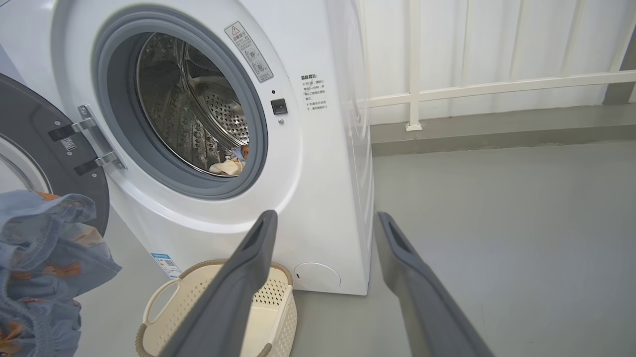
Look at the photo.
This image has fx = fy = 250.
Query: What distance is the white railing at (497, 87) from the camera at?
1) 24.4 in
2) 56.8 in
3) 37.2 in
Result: 3
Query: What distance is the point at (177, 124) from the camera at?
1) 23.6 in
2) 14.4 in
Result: 1
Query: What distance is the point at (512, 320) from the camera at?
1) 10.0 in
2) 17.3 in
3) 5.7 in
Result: 2
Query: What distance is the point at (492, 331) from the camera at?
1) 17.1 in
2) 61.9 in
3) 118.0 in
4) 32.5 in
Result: 1
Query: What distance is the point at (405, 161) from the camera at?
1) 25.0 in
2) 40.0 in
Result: 2
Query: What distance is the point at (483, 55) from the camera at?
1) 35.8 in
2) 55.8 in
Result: 1
